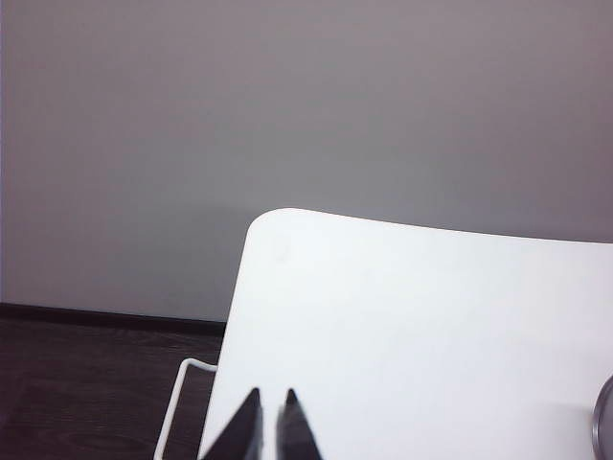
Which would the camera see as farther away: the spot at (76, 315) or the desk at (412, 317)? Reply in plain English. It would be the spot at (76, 315).
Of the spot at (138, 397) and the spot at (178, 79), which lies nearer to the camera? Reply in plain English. That would be the spot at (178, 79).
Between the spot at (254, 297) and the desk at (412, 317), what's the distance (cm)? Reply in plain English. I get 14 cm.
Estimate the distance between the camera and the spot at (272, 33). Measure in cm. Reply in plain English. It's 70 cm away.
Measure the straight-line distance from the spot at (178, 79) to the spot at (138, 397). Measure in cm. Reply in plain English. roughly 82 cm
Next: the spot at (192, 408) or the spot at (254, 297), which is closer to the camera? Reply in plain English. The spot at (254, 297), by the look of it.
